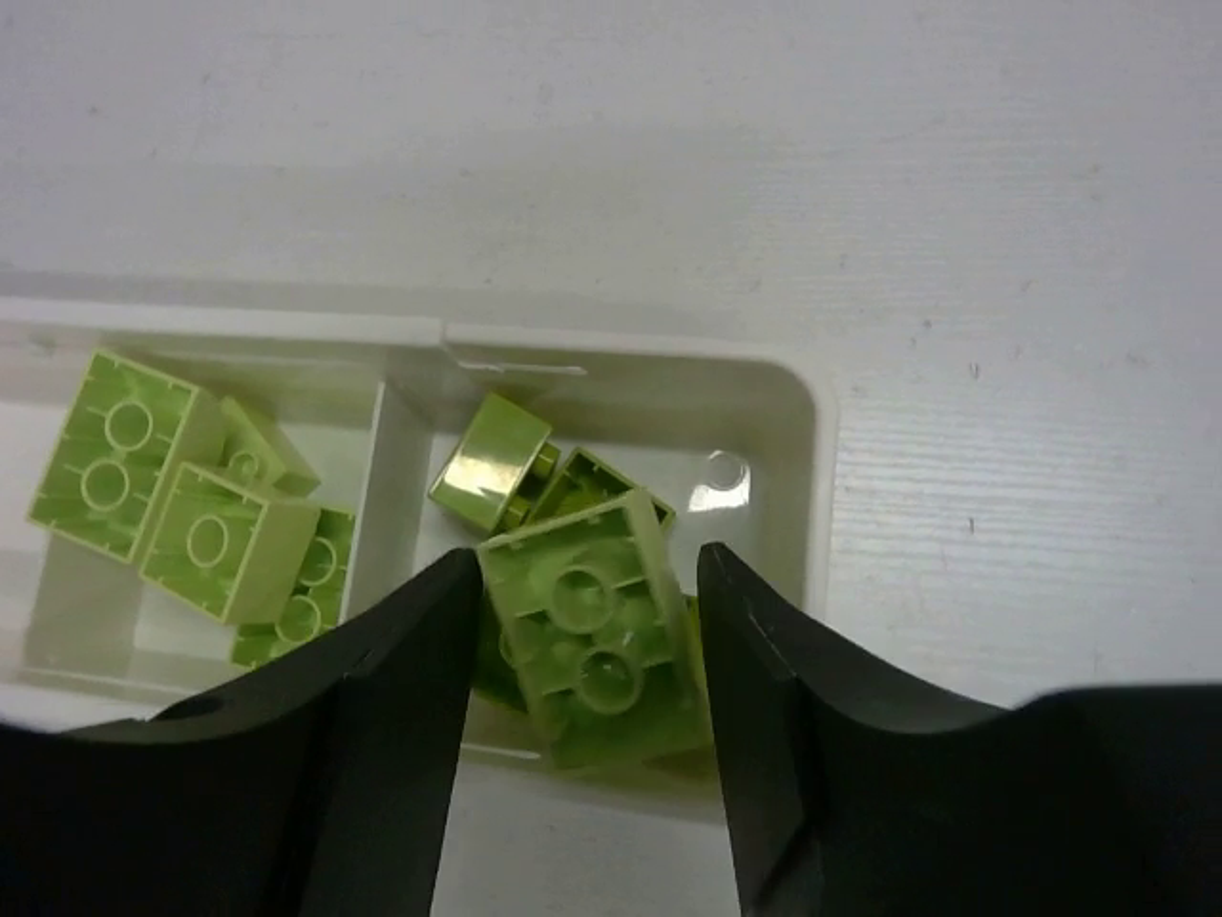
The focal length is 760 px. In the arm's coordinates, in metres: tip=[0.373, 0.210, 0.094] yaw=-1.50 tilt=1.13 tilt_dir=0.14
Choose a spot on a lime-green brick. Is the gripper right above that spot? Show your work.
Lime-green brick: at (592, 642)
Going straight down, the gripper lands at: (606, 573)
Gap right in the picture ≈ -0.003 m
Gap up in the picture ≈ -0.015 m
Picture right, in the arm's axes = (cos(yaw), sin(yaw)) = (cos(-1.50), sin(-1.50)) = (0.071, -0.997)
Picture up, in the arm's axes = (-sin(yaw), cos(yaw)) = (0.997, 0.071)
Move = gap right × picture right + gap up × picture up = -0.003 × (0.071, -0.997) + (-0.015) × (0.997, 0.071) = (-0.015, 0.002) m
Target = tip + move = (0.373, 0.210) + (-0.015, 0.002) = (0.358, 0.212) m
Distance to move = √((-0.015)² + 0.002²) = 0.015 m
Lined up (within 0.02 m)? 0.015 < 0.02, so yes
